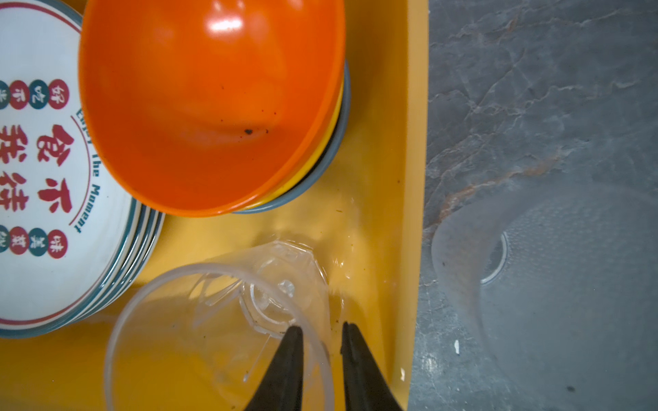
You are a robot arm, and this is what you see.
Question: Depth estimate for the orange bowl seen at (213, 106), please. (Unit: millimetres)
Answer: Looks like 114 millimetres.

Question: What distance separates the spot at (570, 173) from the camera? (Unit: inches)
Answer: About 6.0 inches.

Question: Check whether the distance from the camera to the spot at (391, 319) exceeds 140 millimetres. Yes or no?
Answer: No

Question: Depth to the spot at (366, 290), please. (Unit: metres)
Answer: Roughly 0.156 metres.

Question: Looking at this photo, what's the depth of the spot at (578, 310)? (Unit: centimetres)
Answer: Maybe 15.5 centimetres.

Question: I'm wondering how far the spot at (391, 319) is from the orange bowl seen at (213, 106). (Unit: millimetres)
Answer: ~125 millimetres

